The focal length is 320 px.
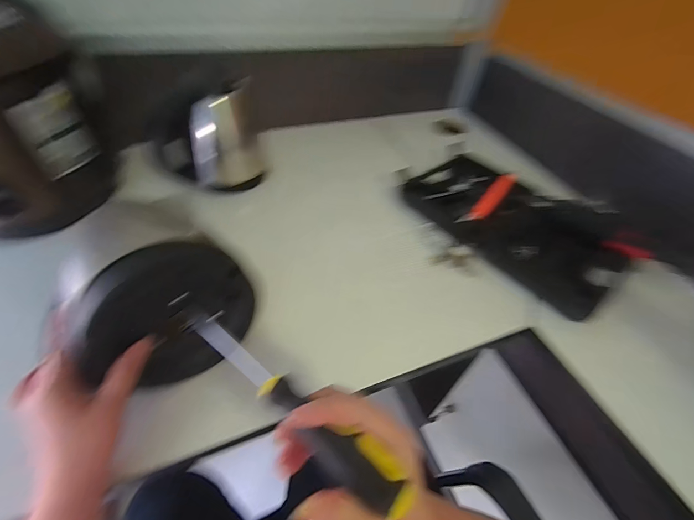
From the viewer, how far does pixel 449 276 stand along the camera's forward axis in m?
0.458

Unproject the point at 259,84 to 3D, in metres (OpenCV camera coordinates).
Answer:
(-0.165, -0.332, 0.604)

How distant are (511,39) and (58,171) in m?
0.803

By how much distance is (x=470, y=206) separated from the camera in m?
0.538

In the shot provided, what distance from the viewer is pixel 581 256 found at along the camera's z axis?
47.2 cm

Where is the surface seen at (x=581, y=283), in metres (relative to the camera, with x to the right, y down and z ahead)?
(0.324, 0.033, 0.442)

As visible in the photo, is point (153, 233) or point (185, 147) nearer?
point (153, 233)

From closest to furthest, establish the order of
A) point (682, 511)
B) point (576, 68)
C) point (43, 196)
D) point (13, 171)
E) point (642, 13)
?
point (682, 511) → point (13, 171) → point (43, 196) → point (642, 13) → point (576, 68)

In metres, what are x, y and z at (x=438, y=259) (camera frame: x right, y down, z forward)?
(0.137, 0.000, 0.477)

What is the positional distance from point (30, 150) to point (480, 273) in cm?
59.0

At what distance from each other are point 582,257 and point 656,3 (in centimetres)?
38.5

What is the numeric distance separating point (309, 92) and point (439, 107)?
13.22 inches

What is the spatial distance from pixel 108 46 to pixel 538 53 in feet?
2.378

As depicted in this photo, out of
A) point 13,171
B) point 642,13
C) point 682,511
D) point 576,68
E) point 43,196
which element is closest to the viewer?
point 682,511

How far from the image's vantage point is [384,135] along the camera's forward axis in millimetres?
739

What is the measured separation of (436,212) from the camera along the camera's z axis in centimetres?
53.3

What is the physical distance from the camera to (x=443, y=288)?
445mm

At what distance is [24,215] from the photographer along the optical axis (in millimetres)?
421

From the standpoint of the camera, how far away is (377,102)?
76.5cm

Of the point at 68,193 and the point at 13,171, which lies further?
the point at 68,193

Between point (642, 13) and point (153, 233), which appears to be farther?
point (642, 13)

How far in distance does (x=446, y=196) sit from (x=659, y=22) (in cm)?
38.8

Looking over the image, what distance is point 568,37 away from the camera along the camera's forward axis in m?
0.568
